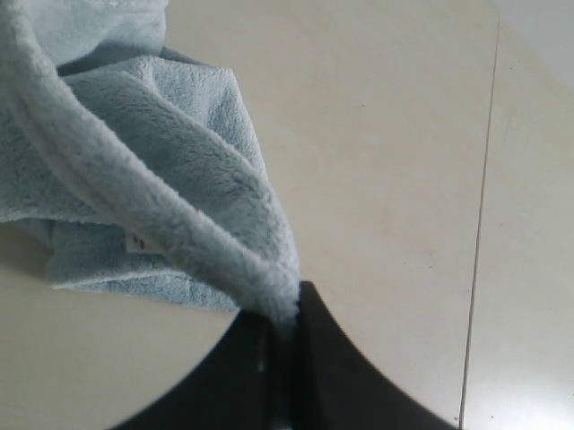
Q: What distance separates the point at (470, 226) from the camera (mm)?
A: About 473 millimeters from the camera.
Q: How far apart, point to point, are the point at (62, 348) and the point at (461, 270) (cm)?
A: 36.3 centimeters
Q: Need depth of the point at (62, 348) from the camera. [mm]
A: It's 240 millimeters away.
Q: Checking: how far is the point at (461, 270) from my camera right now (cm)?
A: 44.8 centimeters from the camera.
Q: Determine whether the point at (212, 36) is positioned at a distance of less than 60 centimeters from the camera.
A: Yep.
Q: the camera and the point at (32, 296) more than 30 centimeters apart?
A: Nope.
